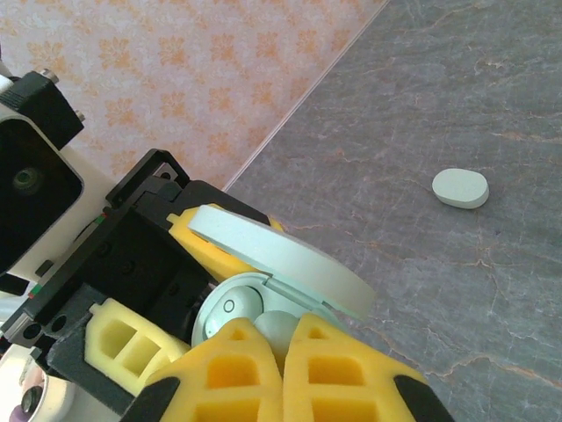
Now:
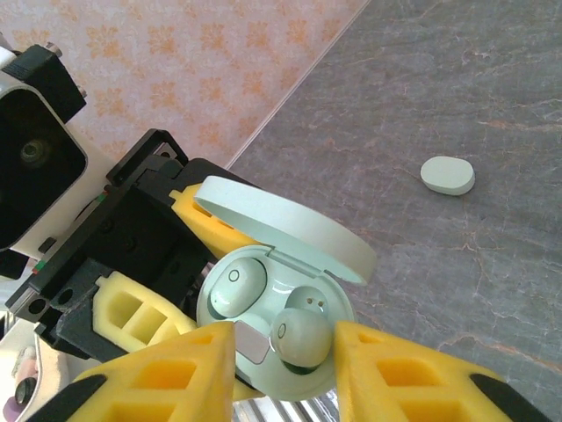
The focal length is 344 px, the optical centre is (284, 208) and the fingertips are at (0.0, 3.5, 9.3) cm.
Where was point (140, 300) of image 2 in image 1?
[134, 328]
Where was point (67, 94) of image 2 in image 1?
[63, 119]
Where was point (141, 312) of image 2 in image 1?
[134, 342]
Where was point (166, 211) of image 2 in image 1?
[164, 234]
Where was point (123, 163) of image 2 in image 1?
[123, 185]
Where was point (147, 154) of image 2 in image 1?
[147, 175]
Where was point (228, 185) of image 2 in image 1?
[220, 217]
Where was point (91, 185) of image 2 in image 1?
[90, 207]
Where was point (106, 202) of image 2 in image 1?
[104, 225]
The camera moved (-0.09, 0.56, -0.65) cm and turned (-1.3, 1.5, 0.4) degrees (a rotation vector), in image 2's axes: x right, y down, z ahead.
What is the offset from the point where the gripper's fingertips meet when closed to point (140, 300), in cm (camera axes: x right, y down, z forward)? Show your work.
Same point in image 1: (134, 328)
Lens distortion: small
With the camera's turn undone = (134, 328) rotated by (1.3, -1.5, -0.4) degrees = (125, 322)
Disparity in y = 322 - 300 = 22 px
Pixels from centre = 322 - 208 = 114 px
Depth = (focal length * move down - pixels from centre * move ahead) / disparity = (344 * 0.56 - 114 * (-0.65)) / 22 = (192.64 - (-74.1)) / 22 = 266.74 / 22 = 12.1 cm
Right of the camera = (x - centre x) * depth / focal length = (140 - 284) * 12.1 / 344 = -5.1 cm
Down from the camera = (y - centre y) * depth / focal length = (300 - 208) * 12.1 / 344 = 3.2 cm
From the fingertips = (right, down, depth) - fingertips = (-5.1, 3.2, 12.1) - (0.0, 3.5, 9.3) = (-5.1, -0.3, 2.8) cm
If I closed now, would that point be between the fingertips? no
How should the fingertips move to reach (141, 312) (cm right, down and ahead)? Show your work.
Same point in image 1: (134, 342)
Lens distortion: small
With the camera's turn undone = (134, 342) rotated by (1.3, -1.5, -0.4) degrees = (125, 336)
Disparity in y = 336 - 312 = 24 px
Pixels from centre = 336 - 208 = 128 px
Depth = (focal length * move down - pixels from centre * move ahead) / disparity = (344 * 0.56 - 128 * (-0.65)) / 24 = (192.64 - (-83.2)) / 24 = 275.84 / 24 = 11.5 cm
Right of the camera = (x - centre x) * depth / focal length = (141 - 284) * 11.5 / 344 = -4.8 cm
Down from the camera = (y - centre y) * depth / focal length = (312 - 208) * 11.5 / 344 = 3.5 cm
From the fingertips = (right, down, depth) - fingertips = (-4.8, 3.5, 11.5) - (0.0, 3.5, 9.3) = (-4.8, 0.0, 2.2) cm
If I closed now, would that point be between the fingertips? no
